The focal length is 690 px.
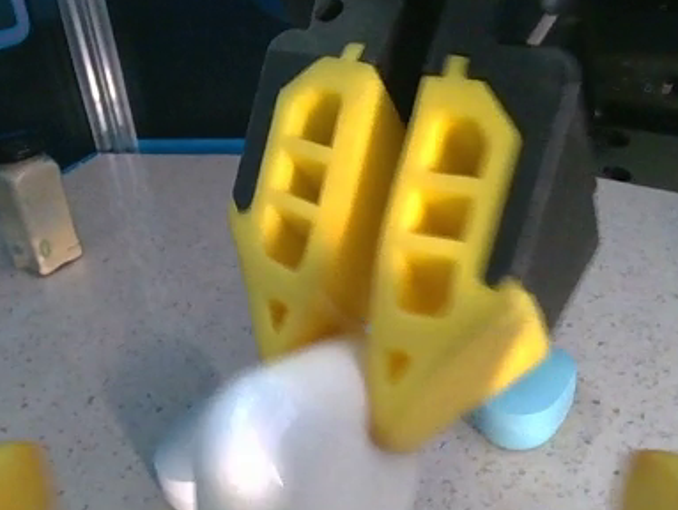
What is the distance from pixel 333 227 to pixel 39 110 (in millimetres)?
736

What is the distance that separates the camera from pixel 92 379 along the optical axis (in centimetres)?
40.3

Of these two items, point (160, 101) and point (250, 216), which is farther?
point (160, 101)

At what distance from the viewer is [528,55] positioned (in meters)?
0.110

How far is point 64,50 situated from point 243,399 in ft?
2.602

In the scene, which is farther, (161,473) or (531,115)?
(161,473)

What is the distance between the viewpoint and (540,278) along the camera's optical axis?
0.388 feet

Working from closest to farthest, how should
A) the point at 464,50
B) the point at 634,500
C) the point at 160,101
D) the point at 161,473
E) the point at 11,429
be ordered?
1. the point at 634,500
2. the point at 464,50
3. the point at 161,473
4. the point at 11,429
5. the point at 160,101

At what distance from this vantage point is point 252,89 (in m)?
0.788

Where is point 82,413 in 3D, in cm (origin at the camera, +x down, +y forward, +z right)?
(8.7, 37.7, -14.1)

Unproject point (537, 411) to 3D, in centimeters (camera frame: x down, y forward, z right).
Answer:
(6.9, 30.7, 8.7)

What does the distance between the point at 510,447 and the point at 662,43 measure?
0.232 metres

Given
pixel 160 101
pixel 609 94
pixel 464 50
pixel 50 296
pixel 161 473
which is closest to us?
pixel 464 50

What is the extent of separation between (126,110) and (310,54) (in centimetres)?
76.9

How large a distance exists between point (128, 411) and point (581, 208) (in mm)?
307

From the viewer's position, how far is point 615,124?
5.69 inches

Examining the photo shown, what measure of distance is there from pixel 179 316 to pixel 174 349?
0.040m

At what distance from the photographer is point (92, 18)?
0.786 metres

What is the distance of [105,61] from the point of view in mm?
809

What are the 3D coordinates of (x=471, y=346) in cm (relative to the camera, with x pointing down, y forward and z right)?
(1.5, 11.1, 2.1)

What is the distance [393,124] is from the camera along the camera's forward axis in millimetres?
132

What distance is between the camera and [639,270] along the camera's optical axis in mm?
446

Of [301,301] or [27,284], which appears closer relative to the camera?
[301,301]
